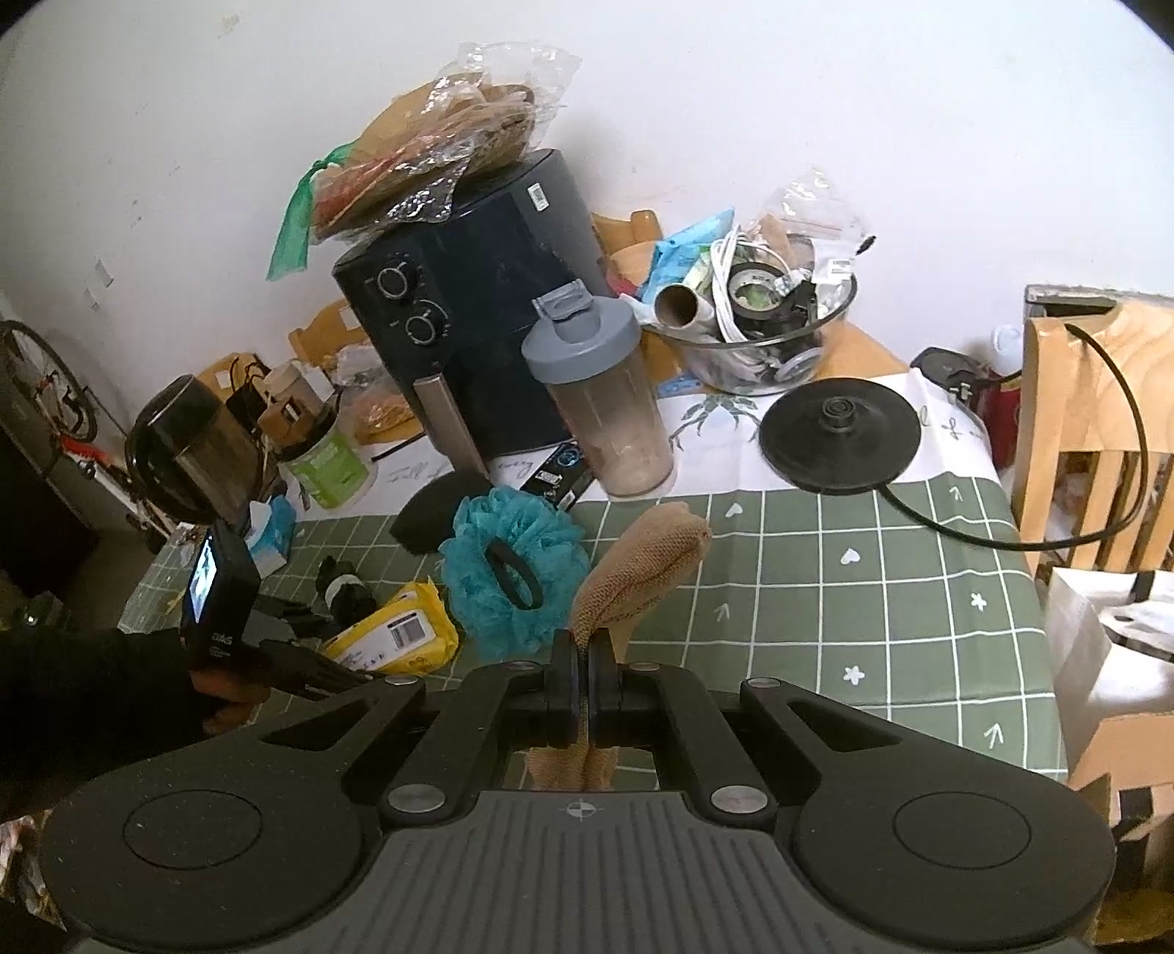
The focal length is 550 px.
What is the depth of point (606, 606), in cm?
13.3
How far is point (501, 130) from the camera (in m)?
0.391
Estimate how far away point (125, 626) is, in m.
0.726
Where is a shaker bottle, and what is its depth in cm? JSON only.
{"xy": [580, 349], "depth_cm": 36.4}
